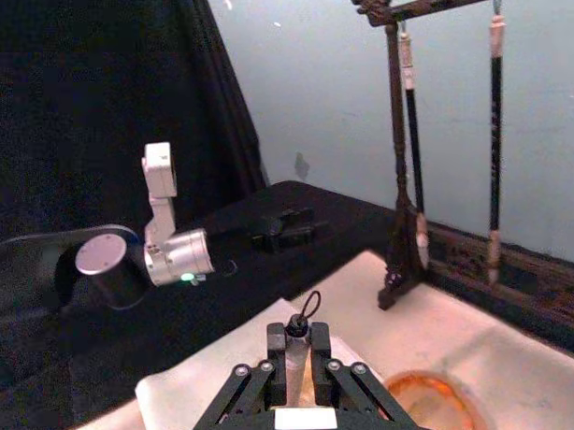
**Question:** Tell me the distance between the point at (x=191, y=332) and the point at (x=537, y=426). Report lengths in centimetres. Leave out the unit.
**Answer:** 42.0

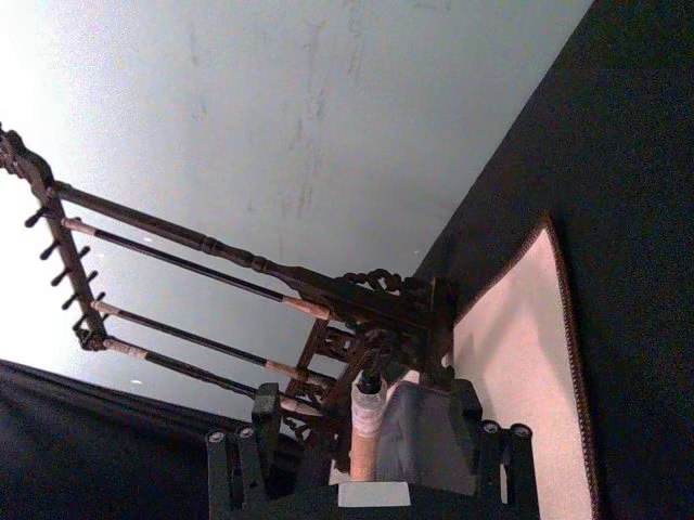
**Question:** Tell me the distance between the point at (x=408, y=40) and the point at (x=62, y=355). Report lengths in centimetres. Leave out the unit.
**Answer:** 108.6

